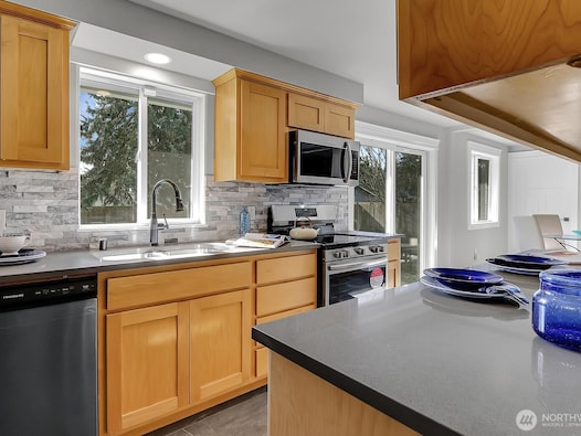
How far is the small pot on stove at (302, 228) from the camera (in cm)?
297.7
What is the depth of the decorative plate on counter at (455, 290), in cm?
108.9
